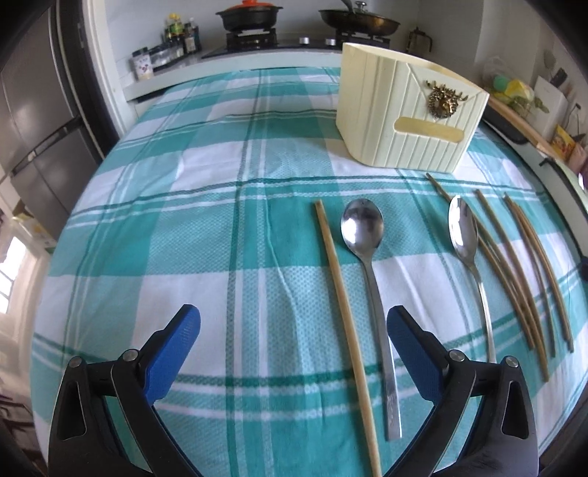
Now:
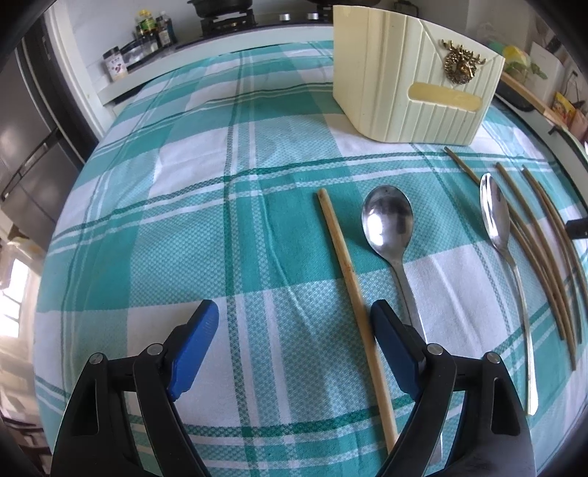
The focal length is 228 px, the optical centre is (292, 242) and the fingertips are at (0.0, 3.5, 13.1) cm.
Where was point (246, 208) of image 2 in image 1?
[252, 208]
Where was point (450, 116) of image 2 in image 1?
[432, 146]
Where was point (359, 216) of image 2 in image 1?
[339, 221]
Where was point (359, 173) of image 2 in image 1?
[346, 189]
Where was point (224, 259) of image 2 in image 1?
[230, 244]
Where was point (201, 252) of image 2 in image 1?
[213, 237]
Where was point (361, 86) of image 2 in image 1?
[356, 118]
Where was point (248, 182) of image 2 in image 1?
[256, 188]
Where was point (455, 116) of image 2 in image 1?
[437, 146]
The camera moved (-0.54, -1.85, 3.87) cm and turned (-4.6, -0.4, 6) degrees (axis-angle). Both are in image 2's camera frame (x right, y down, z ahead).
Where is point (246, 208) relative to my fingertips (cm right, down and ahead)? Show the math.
In image 1: (252, 208)
Lens distortion: small
With the camera's turn undone = (252, 208) rotated by (4.6, 0.4, -6) degrees = (249, 193)
Disparity in y = 193 - 208 = -15 px
Pixels from centre = 193 - 242 = -49 px
Depth = (focal length * move down - pixels from centre * move ahead) / disparity = (228 * (-1.85) - (-49) * 3.87) / (-15) = (-421.8 - (-189.63)) / (-15) = -232.17 / (-15) = 15.5 cm
Right of the camera = (x - centre x) * depth / focal length = (246 - 292) * 15.5 / 228 = -3.1 cm
Down from the camera = (y - centre y) * depth / focal length = (208 - 242) * 15.5 / 228 = -2.3 cm
From the fingertips = (right, down, depth) - fingertips = (-3.1, -2.3, 15.5) - (0.0, 3.5, 13.1) = (-3.1, -5.8, 2.4) cm
Would the fingertips close on that exact spot? no
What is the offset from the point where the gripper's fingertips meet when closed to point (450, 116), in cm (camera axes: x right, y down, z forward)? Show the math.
In image 1: (432, 146)
Lens distortion: too large to triangulate
Estimated depth: about 15.2 cm
Right of the camera: about 15.0 cm
Down from the camera: about -12.1 cm
From the fingertips = (right, down, depth) - fingertips = (15.0, -12.1, 15.2) - (0.0, 3.5, 13.1) = (15.0, -15.6, 2.1) cm
Would the fingertips close on that exact spot? no
